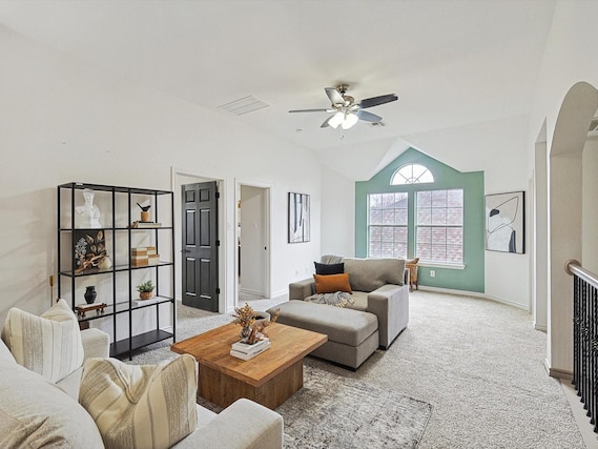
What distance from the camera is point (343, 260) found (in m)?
4.38

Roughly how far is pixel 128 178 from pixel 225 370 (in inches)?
96.7

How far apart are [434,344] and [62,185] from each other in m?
4.02

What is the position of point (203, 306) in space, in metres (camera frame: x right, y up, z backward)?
(-1.49, -1.27, -4.85)

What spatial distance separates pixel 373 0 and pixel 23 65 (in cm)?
293

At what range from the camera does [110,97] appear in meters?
3.22

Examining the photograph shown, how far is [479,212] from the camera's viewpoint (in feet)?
19.0

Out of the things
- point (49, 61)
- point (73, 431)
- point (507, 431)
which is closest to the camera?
point (73, 431)

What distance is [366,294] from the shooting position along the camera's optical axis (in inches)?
154

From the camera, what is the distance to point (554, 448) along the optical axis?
191 cm

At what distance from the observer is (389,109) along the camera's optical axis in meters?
4.42

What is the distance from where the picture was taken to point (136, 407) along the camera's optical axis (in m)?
0.94

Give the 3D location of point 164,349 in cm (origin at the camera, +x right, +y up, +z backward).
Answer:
(-143, -132, -329)

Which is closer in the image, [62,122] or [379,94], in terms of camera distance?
[62,122]

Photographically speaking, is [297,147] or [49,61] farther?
[297,147]

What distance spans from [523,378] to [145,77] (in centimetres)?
461

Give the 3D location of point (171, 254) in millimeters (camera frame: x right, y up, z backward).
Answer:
(-1563, -374, -3813)

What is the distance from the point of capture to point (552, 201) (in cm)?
270

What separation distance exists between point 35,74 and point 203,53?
4.86 feet

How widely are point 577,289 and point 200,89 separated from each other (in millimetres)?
4037

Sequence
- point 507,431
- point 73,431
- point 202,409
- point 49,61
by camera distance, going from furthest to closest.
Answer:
point 49,61 → point 507,431 → point 202,409 → point 73,431

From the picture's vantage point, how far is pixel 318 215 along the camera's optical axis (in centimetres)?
701

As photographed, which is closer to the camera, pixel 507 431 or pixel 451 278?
pixel 507 431
